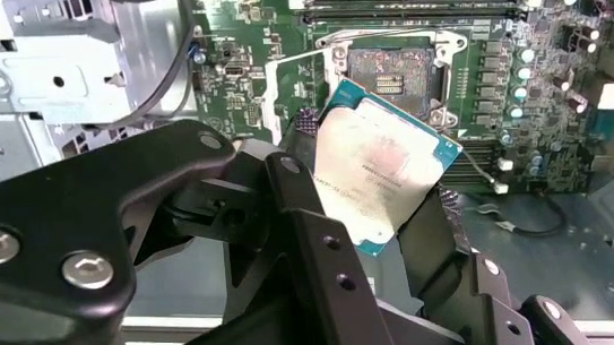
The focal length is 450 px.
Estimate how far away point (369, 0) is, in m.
0.29
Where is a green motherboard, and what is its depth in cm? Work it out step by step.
Position in the image: (480, 34)
Opposite edges: (196, 63), (598, 63)
Span in pixels = 598 − 196 = 402 px
Actual span ≈ 28.0 cm
Depth = focal length × actual span / span in pixels = 450 × 28.0 / 402 = 31.3 cm
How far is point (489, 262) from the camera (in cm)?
12.2
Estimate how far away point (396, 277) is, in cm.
28.3
